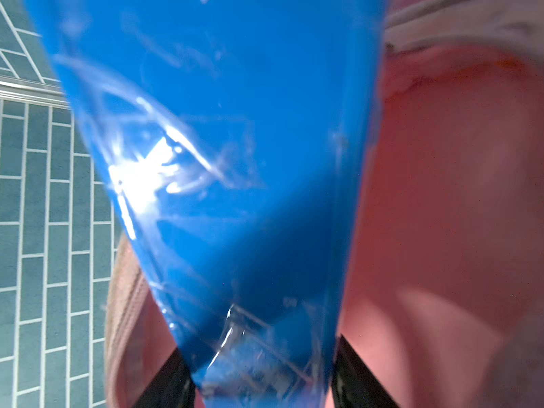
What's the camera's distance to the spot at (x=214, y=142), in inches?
1.8 inches

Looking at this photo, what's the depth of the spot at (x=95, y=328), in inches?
19.9 inches

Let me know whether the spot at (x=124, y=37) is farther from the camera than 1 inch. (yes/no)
yes

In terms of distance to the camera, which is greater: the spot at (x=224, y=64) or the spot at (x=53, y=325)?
the spot at (x=53, y=325)

